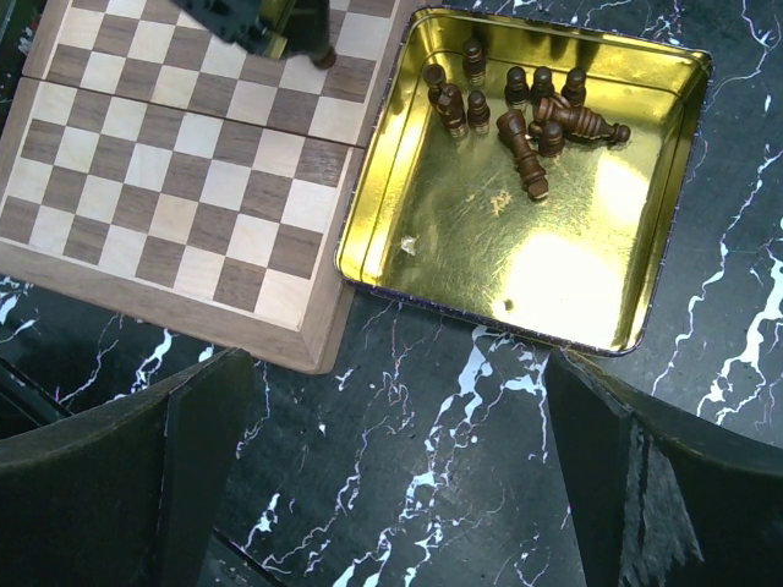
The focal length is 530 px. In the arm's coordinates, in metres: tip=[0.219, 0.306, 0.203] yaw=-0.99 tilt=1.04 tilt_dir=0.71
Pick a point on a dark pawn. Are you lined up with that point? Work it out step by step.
Dark pawn: at (518, 91)
Spot straight below the gripper: (472, 373)
Error right in the image ≈ 0.035 m
Error up in the image ≈ 0.171 m
Image right, in the arm's axes = (cos(yaw), sin(yaw)) = (cos(-0.99), sin(-0.99)) = (0.549, -0.836)
Image up, in the arm's axes = (-sin(yaw), cos(yaw)) = (0.836, 0.549)
Move = error right * image right + error up * image up = 0.035 * (0.549, -0.836) + 0.171 * (0.836, 0.549) = (0.162, 0.065) m
Target = tip + move = (0.219, 0.306) + (0.162, 0.065) = (0.381, 0.371) m
Distance to move = sqrt(0.162^2 + 0.065^2) = 0.175 m
Lined up (within 0.02 m)? 0.175 >= 0.02, so no
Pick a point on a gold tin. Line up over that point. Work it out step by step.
Gold tin: at (542, 269)
Spot straight below the gripper: (472, 373)
Error right in the image ≈ 0.045 m
Error up in the image ≈ 0.061 m
Image right, in the arm's axes = (cos(yaw), sin(yaw)) = (cos(-0.99), sin(-0.99)) = (0.549, -0.836)
Image up, in the arm's axes = (-sin(yaw), cos(yaw)) = (0.836, 0.549)
Move = error right * image right + error up * image up = 0.045 * (0.549, -0.836) + 0.061 * (0.836, 0.549) = (0.076, -0.004) m
Target = tip + move = (0.219, 0.306) + (0.076, -0.004) = (0.295, 0.302) m
Distance to move = sqrt(0.076^2 + (-0.004)^2) = 0.076 m
Lined up already (within 0.02 m)? 0.076 >= 0.02, so no
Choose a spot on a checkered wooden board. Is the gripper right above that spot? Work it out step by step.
Checkered wooden board: at (131, 49)
Spot straight below the gripper: (472, 373)
Error right in the image ≈ -0.233 m
Error up in the image ≈ 0.230 m
Image right, in the arm's axes = (cos(yaw), sin(yaw)) = (cos(-0.99), sin(-0.99)) = (0.549, -0.836)
Image up, in the arm's axes = (-sin(yaw), cos(yaw)) = (0.836, 0.549)
Move = error right * image right + error up * image up = -0.233 * (0.549, -0.836) + 0.230 * (0.836, 0.549) = (0.064, 0.321) m
Target = tip + move = (0.219, 0.306) + (0.064, 0.321) = (0.283, 0.627) m
Distance to move = sqrt(0.064^2 + 0.321^2) = 0.327 m
Lined up (within 0.02 m)? 0.327 >= 0.02, so no
